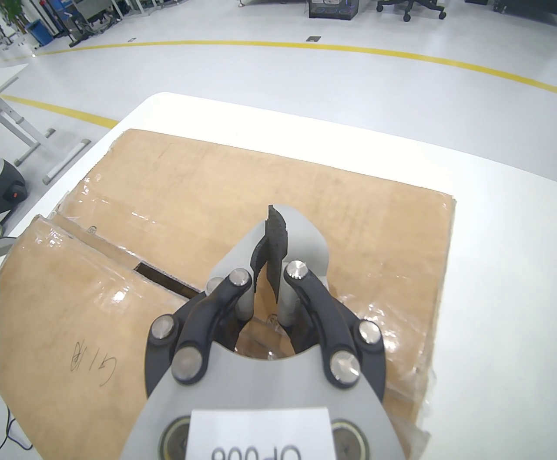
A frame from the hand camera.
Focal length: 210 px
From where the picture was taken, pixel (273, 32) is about 203 centimetres away.
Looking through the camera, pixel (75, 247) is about 16 centimetres away.
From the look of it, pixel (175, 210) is 16 centimetres from the camera.
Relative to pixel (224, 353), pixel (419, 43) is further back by 148 centimetres.
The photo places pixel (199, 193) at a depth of 16 centimetres.
